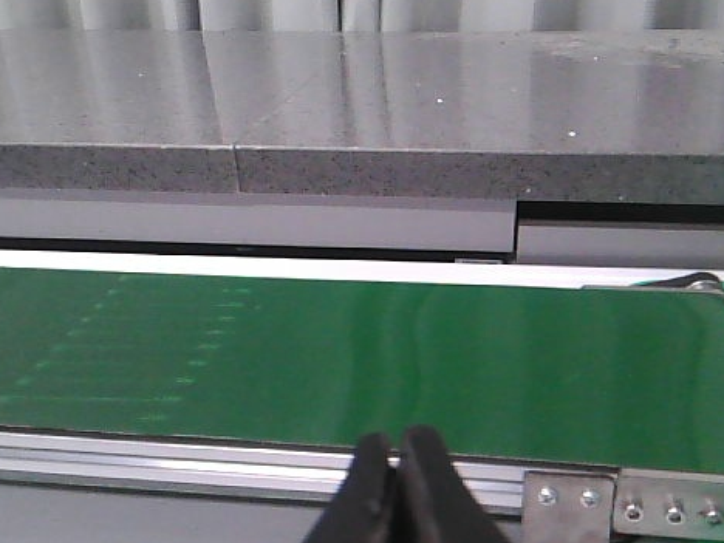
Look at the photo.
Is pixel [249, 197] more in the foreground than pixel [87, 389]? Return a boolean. False
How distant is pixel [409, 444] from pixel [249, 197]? About 21.1 inches.
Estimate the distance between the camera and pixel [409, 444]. About 4.2 inches.
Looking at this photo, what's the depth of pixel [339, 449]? About 12.0 inches.
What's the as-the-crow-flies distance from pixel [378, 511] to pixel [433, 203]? About 20.8 inches.
